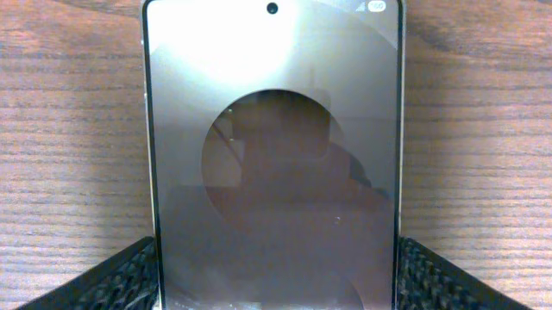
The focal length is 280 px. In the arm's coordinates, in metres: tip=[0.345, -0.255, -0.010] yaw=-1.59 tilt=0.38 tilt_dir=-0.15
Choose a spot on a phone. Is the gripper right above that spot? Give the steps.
Phone: at (274, 71)
Spot straight below the gripper: (275, 254)
Error right in the image ≈ -0.001 m
Error up in the image ≈ 0.059 m
Image right, in the arm's axes = (cos(yaw), sin(yaw)) = (cos(-1.59), sin(-1.59)) = (-0.019, -1.000)
Image up, in the arm's axes = (-sin(yaw), cos(yaw)) = (1.000, -0.019)
Move = error right × image right + error up × image up = -0.001 × (-0.019, -1.000) + 0.059 × (1.000, -0.019) = (0.059, 0.000) m
New position = tip + move = (0.345, -0.255) + (0.059, 0.000) = (0.404, -0.255) m
Length of the move = √(0.059² + 0.000²) = 0.059 m
Lined up (within 0.02 m)? 0.059 ≥ 0.02, so no
